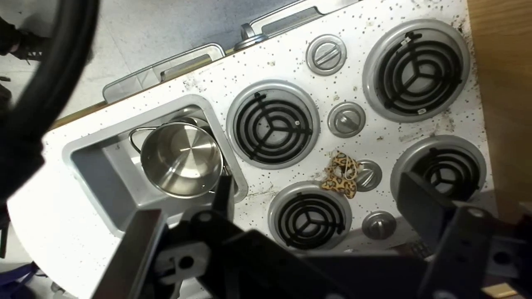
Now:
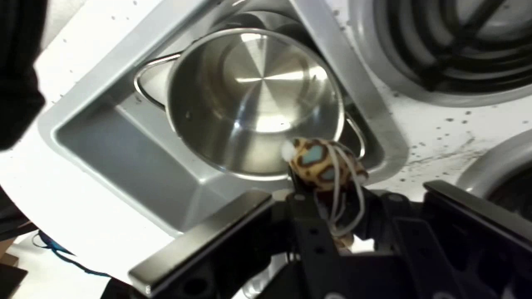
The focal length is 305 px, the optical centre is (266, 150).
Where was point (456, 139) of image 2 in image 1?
[266, 185]
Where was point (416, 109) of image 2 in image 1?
[250, 168]
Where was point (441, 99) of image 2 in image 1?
[259, 165]
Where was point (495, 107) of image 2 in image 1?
[278, 172]
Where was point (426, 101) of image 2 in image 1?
[253, 165]
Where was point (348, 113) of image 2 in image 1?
[225, 167]
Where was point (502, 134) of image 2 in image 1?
[282, 185]
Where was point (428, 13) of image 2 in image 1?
[251, 133]
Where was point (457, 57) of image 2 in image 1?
[261, 149]
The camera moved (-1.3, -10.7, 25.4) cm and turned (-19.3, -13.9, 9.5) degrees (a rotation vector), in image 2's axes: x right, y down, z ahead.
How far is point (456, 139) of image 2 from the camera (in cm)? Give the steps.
Same point in image 1: (266, 185)
Lens distortion: small
Without the rotation = (266, 185) rotated by (19.3, 13.9, -9.5) degrees = (340, 73)
Shift in x = 340 - 456 = -116 px
Pixels from centre = 340 - 266 = 74 px
Depth = (focal length * move right - pixels from centre * move ahead) / shift = (305 * (-1.3) - 74 * 25.4) / (-116) = (-396.5 - 1879.6) / (-116) = -2276.1 / (-116) = 19.6 cm
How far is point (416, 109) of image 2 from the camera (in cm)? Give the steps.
Same point in image 1: (250, 168)
Lens distortion: small
Without the rotation = (250, 168) rotated by (19.3, 13.9, -9.5) degrees = (320, 58)
Shift in x = 320 - 416 = -96 px
Pixels from centre = 320 - 266 = 54 px
Depth = (focal length * move right - pixels from centre * move ahead) / shift = (305 * (-1.3) - 54 * 25.4) / (-96) = (-396.5 - 1371.6) / (-96) = -1768.1 / (-96) = 18.4 cm
